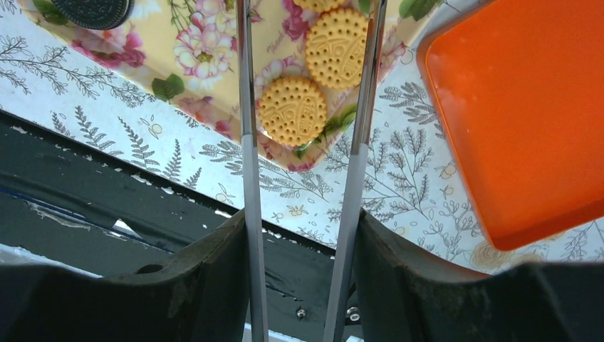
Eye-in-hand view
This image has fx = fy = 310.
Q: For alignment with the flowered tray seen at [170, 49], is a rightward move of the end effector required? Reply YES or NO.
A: NO
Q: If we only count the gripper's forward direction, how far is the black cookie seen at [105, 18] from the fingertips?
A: 4.2 inches
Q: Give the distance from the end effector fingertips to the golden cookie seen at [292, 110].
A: 3.5 inches
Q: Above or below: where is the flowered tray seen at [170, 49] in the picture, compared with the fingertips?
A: above
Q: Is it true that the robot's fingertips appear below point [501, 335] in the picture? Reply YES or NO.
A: NO
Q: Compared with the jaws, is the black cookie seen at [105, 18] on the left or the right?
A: left
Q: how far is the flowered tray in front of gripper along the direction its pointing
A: 4.4 inches
